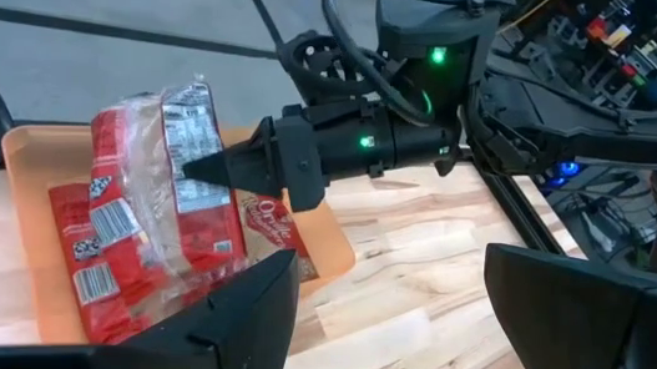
Query: distance camera point (565, 344)
In inches, please. A rough figure will do. Say it as you would aloud.
Result: three inches
Query: depth of point (631, 161)
In inches, please. A rough figure will do. Say it as you would aloud.
Result: twelve inches
Query: Please report how much more distance separates the camera from point (67, 43) than from point (309, 183). In inches, please. A rough figure will do. Say it as you would aloud.
Result: fifty-one inches
Query: camera to point (577, 313) distance pls
In inches, please. A rough figure will do. Say it as you would aloud.
Result: three inches
Query: In the actual world, point (565, 344) is how far from point (303, 43) (inches)? A rough figure will do. Say it as you would aloud.
Result: ten inches
Query: Can you estimate how far point (309, 183) is from point (631, 161) (inches)? A rough figure will do. Say it as you would aloud.
Result: ten inches
